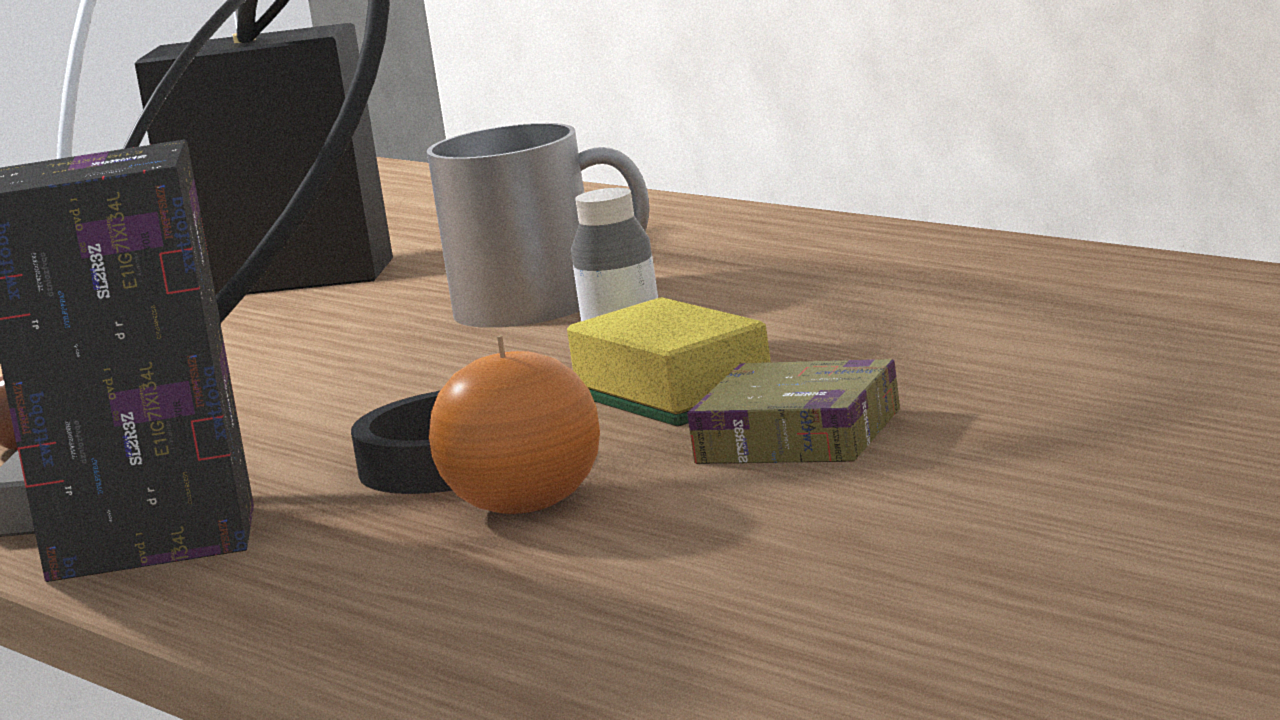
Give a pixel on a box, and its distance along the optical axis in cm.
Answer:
(794,412), 136.3 cm

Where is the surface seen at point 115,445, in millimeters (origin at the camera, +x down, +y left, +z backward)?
(39, 240, -1340)

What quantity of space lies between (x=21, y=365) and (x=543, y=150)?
1.395 feet

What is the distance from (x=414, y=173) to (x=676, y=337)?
0.723 metres

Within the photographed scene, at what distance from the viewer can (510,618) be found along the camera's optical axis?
1.223 metres

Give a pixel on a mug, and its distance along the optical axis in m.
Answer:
(516, 219), 1.669 m

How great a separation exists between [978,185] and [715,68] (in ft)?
0.828

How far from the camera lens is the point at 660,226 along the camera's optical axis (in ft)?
6.161

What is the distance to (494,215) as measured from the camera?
166.8 centimetres

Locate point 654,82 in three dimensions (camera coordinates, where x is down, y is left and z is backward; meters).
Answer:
(-0.200, -0.010, -2.115)

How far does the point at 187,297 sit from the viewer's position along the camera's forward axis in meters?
1.324

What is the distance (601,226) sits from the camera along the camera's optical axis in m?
1.561

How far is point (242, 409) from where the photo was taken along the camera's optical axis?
5.232ft

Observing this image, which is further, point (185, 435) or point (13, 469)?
point (13, 469)

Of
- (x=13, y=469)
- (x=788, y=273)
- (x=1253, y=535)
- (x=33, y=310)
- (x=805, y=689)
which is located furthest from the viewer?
(x=788, y=273)

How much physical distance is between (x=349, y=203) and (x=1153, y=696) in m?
0.882

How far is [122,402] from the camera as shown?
1335 millimetres

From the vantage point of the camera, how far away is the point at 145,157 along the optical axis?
1341mm

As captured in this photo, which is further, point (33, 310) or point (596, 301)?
point (596, 301)
